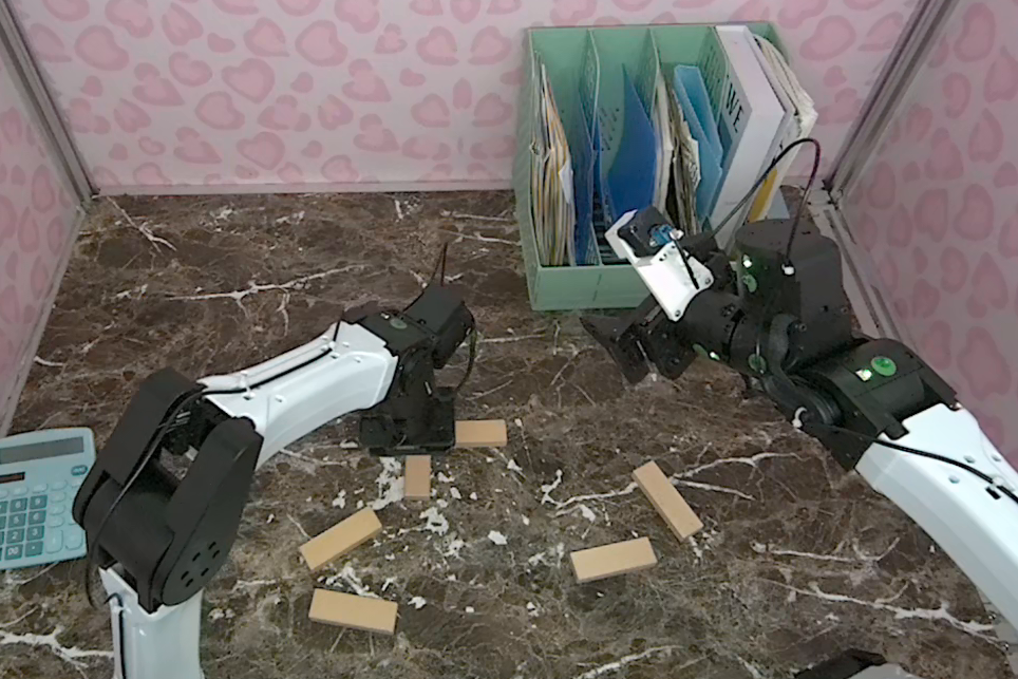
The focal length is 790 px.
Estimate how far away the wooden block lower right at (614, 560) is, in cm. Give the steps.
Physical size ≈ 9.5 cm
Endpoints: (572, 568), (655, 552)
Apparent size = √((655 − 572)² + (568 − 552)²) = 85 px
Depth = focal length × physical size / apparent size = 790 × 9.5 / 85 = 88.3 cm
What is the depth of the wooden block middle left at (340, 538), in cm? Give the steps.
Physical size ≈ 9.2 cm
Endpoints: (303, 559), (377, 516)
Apparent size = √((377 − 303)² + (559 − 516)²) = 86 px
Depth = focal length × physical size / apparent size = 790 × 9.2 / 86 = 84.5 cm
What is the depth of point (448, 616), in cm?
83.7
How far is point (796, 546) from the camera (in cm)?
87.9
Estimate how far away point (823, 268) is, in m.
0.543
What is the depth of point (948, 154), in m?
1.031
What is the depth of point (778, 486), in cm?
92.4
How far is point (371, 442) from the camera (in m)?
0.826
